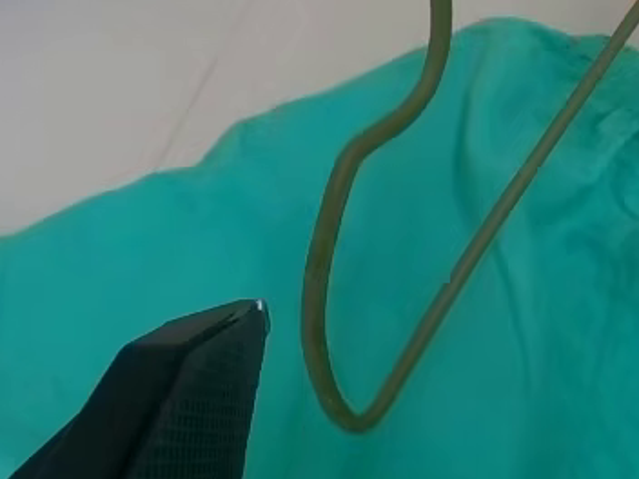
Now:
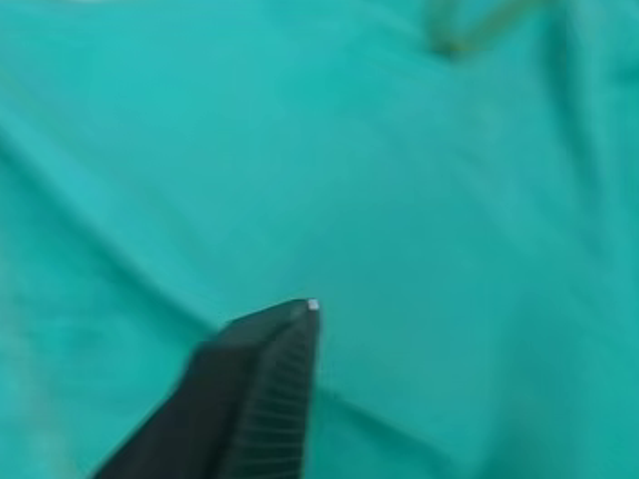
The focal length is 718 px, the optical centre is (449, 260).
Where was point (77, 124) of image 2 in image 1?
[2, 388]
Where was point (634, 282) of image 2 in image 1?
[569, 450]
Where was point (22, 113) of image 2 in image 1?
out of view
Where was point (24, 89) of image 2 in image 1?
out of view
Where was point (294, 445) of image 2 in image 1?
on the gripper
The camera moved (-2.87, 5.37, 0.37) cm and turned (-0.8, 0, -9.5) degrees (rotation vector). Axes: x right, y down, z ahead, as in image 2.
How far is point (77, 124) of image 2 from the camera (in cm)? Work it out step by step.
Same point in image 1: (2, 388)
Lens distortion: small
Without the rotation = (2, 388) rotated by (0.8, 0, 9.5) degrees = (-11, 302)
Shift in y = 302 − 124 = 178 px
Pixels from centre = 302 − 260 = 42 px
Depth = (focal length × move down − pixels from centre × move ahead) / shift = (718 × 5.37 − 42 × 0.37) / 178 = (3855.66 − 15.54) / 178 = 3840.12 / 178 = 21.6 cm
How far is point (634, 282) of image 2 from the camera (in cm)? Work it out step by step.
Same point in image 1: (569, 450)
Lens distortion: small
Without the rotation = (569, 450) rotated by (0.8, 0, 9.5) degrees = (536, 456)
Shift in y = 456 − 282 = 174 px
Pixels from centre = 456 − 260 = 196 px
Depth = (focal length × move down − pixels from centre × move ahead) / shift = (718 × 5.37 − 196 × 0.37) / 174 = (3855.66 − 72.52) / 174 = 3783.14 / 174 = 21.7 cm
